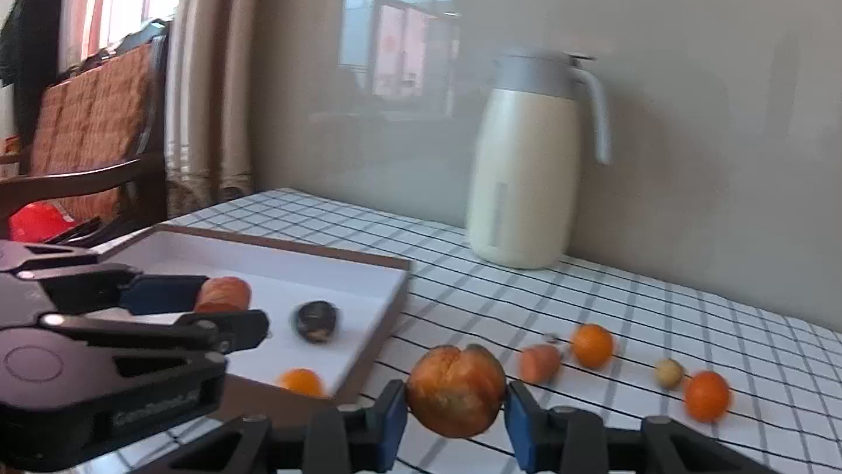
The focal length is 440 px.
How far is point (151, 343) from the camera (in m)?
0.117
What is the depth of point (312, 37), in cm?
68.8
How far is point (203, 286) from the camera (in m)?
0.187
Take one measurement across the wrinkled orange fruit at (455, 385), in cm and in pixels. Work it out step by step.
Actual size ≈ 3.1 cm
Endpoints: (455, 346), (455, 438)
Apparent size = 438 - 346 = 92 px
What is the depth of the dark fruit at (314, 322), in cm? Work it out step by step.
Actual size ≈ 3.6 cm
Endpoints: (313, 343), (316, 300)
Apparent size = sqrt((316 - 313)^2 + (343 - 300)^2) = 43 px
Distance from the camera = focal length * actual size / apparent size = 440 * 3.6 / 43 = 36.8 cm
